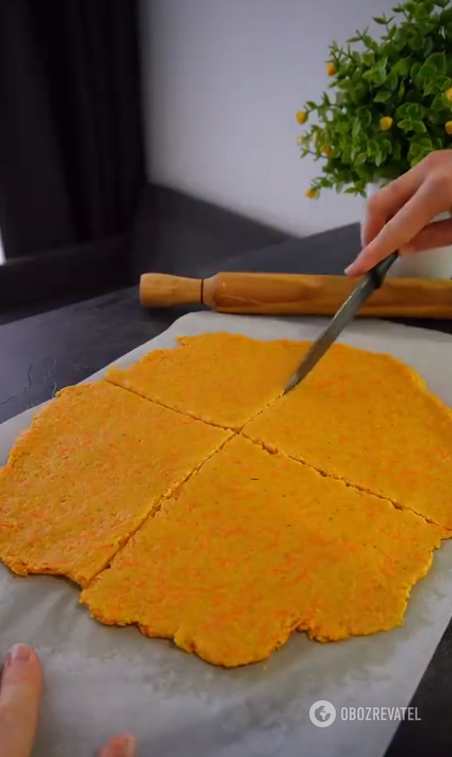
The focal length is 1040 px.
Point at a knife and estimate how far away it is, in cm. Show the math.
Position in the image: (342, 318)
Edges: (284, 393), (393, 253)
Size in pixels = sqrt((393 - 284)**2 + (393 - 253)**2) = 177 px
Physical size ~ 14.2 cm
Distance from the camera = focal length * physical size / size in pixels = 1040 * 14.2 / 177 = 83.4 cm
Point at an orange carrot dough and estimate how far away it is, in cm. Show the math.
Position in the image: (265, 559)
Edges: (83, 591), (440, 538)
Size in pixels = sqrt((440 - 83)**2 + (591 - 538)**2) = 361 px
Physical size ~ 23.4 cm
Distance from the camera = focal length * physical size / size in pixels = 1040 * 23.4 / 361 = 67.4 cm
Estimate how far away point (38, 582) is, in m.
0.67
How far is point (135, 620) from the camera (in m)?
0.64
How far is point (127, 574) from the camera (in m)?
0.67
